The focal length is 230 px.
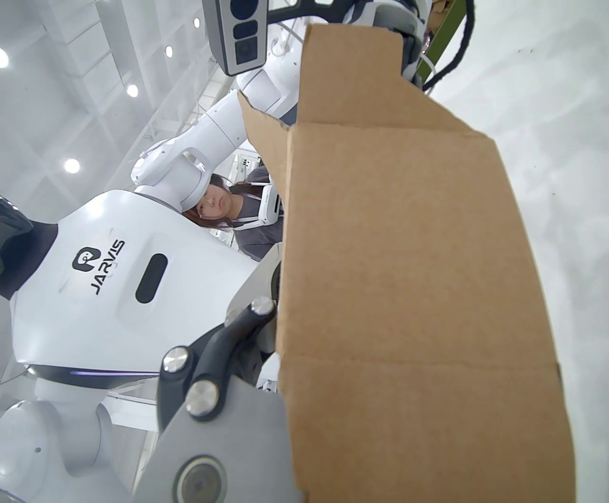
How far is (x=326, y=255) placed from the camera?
0.063 m

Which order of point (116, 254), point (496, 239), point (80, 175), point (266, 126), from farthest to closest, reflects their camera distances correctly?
1. point (80, 175)
2. point (116, 254)
3. point (266, 126)
4. point (496, 239)

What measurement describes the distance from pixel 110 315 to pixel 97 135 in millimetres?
5414

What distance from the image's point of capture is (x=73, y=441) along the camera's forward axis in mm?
266

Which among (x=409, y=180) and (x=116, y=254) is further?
(x=116, y=254)

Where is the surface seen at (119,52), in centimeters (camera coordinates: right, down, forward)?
(-314.2, -346.8, 375.1)

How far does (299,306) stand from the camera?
58mm

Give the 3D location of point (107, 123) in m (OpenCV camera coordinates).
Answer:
(-3.433, -2.223, 3.972)

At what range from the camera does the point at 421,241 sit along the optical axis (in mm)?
64

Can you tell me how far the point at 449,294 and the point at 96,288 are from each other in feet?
1.154

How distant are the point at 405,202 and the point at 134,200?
0.412m

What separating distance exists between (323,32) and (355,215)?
0.225 feet

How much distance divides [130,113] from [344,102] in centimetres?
598.5

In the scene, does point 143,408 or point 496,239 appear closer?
point 496,239

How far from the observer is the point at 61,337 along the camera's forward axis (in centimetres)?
25.4

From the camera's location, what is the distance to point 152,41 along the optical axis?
13.582 feet

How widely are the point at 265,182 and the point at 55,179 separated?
4.682 m

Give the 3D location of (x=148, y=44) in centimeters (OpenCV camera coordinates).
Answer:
(-282.5, -389.6, 408.5)

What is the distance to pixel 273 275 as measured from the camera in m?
0.099

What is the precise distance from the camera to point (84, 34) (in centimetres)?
314.7

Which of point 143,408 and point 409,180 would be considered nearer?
point 409,180

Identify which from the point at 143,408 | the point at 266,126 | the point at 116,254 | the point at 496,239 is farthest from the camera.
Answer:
the point at 143,408

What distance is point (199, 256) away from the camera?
36.0cm
